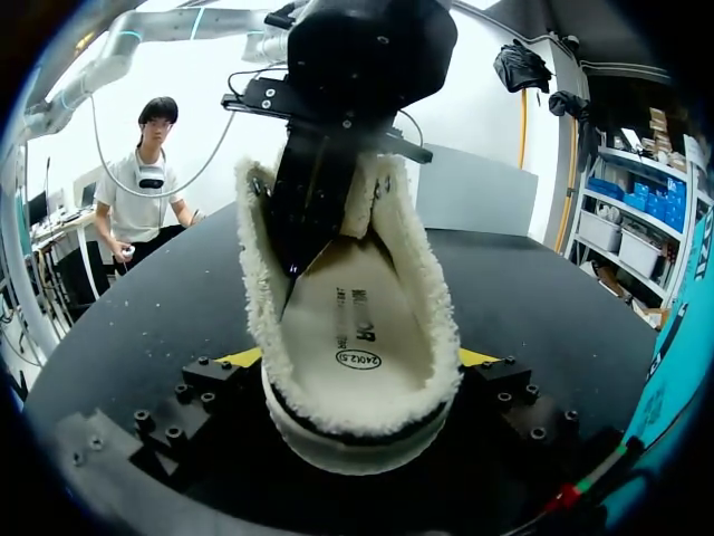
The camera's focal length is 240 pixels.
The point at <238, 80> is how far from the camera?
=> about 926 mm
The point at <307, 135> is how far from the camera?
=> about 115 mm
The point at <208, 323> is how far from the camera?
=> about 131 mm
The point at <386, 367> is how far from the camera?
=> about 85 mm
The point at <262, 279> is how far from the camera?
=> about 82 mm
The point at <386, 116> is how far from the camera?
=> about 115 mm
